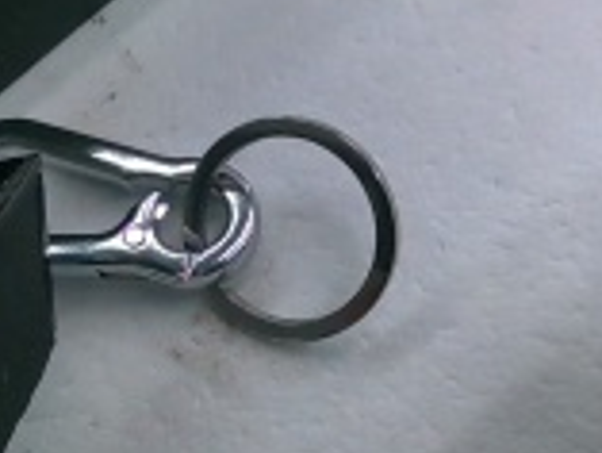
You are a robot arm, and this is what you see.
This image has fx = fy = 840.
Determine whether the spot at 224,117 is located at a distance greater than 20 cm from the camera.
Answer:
No.
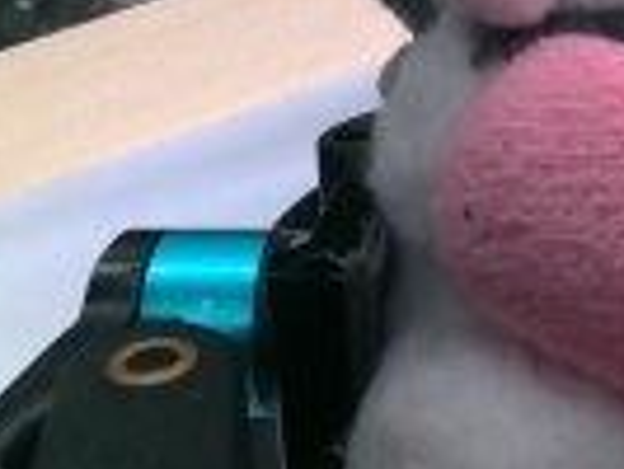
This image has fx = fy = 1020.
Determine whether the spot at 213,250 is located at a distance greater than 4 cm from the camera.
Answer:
Yes.
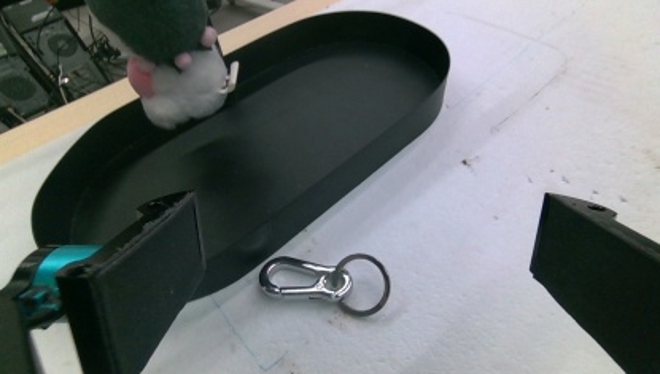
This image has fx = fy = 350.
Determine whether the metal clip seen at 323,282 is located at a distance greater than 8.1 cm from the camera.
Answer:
Yes.
